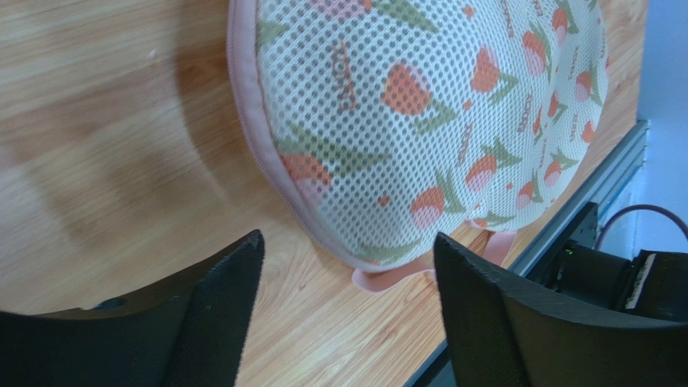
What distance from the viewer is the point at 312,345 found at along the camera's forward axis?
209mm

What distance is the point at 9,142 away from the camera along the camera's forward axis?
4.33 inches

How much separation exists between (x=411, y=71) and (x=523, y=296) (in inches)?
3.47

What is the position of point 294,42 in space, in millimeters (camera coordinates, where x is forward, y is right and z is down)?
(114, -18, -51)

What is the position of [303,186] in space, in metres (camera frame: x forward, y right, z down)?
(0.128, -0.016, -0.004)

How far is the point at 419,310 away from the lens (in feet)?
0.89

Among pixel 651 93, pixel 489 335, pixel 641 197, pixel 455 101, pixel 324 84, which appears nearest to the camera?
pixel 489 335

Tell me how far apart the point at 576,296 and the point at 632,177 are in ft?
0.99

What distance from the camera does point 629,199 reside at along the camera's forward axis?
1.882 ft

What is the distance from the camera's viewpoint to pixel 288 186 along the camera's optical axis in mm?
128

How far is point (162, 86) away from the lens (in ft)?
0.43

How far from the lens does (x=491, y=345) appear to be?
0.288ft

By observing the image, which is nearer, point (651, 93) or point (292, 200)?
point (292, 200)

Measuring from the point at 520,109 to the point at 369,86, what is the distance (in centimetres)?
10.3

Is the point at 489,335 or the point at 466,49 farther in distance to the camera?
the point at 466,49

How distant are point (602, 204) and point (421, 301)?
0.38 metres

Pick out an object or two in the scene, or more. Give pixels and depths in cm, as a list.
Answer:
- bag (420, 121): 14.1 cm

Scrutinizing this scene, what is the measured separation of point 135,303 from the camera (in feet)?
0.24
